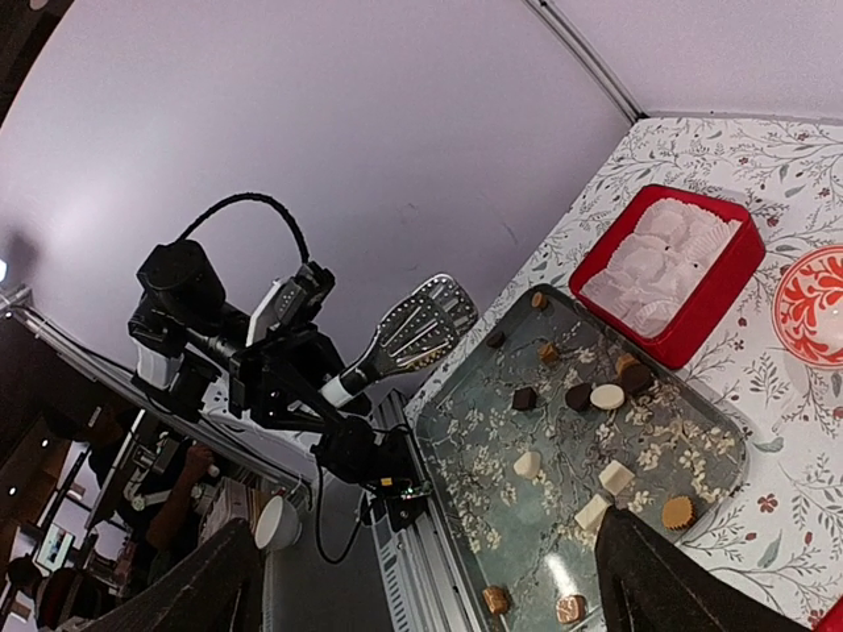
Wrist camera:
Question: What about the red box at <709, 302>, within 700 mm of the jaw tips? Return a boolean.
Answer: True

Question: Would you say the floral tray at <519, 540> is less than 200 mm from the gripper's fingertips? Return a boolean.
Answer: False

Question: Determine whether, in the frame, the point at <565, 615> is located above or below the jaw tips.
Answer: Below

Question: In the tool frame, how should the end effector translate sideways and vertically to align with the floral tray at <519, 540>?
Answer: Right: 102 mm / down: 315 mm

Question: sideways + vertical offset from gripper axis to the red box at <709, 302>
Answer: Right: 279 mm / down: 63 mm

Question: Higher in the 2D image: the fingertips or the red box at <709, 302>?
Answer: The red box at <709, 302>

